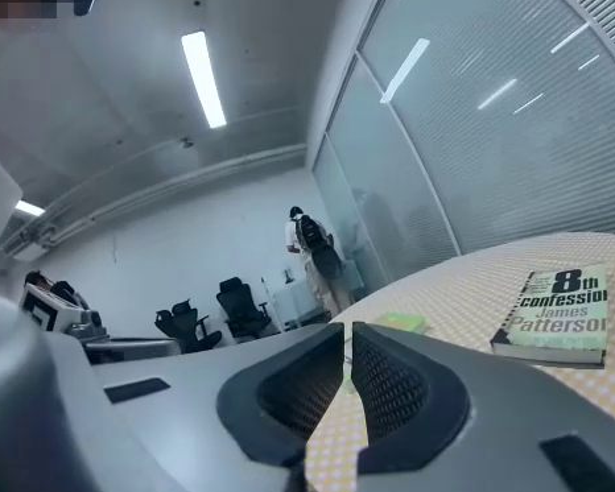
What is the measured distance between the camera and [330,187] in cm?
267.8

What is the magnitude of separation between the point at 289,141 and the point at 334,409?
3.614 m

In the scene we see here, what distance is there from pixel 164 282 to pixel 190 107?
2.647 metres

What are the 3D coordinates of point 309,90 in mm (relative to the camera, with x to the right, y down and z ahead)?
(-48, -1958, 2116)

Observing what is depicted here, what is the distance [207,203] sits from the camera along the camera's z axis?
318.5 cm

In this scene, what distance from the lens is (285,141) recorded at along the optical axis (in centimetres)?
322.5

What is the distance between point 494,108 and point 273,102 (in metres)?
3.019

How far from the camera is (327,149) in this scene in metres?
2.300

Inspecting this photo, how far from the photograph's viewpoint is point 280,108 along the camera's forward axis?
8.010 feet

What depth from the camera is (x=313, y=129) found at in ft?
8.096

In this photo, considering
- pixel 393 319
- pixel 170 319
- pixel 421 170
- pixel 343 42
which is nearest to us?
pixel 393 319

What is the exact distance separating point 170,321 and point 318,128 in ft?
10.486

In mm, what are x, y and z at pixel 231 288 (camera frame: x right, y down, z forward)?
(-1143, 637, 2999)

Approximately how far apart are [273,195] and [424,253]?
2.599 metres

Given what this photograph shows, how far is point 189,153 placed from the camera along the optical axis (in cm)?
293.1

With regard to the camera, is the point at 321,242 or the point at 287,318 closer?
the point at 321,242

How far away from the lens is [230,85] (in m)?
2.186

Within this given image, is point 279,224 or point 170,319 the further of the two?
point 279,224

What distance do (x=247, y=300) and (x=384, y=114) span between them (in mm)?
2875

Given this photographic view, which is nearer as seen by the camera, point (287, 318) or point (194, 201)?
point (287, 318)

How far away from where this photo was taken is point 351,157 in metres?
1.829

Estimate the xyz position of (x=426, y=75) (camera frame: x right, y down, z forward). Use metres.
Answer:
(0.601, -0.909, 0.715)

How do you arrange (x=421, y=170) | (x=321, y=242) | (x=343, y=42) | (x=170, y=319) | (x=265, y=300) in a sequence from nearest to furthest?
(x=421, y=170)
(x=343, y=42)
(x=321, y=242)
(x=170, y=319)
(x=265, y=300)
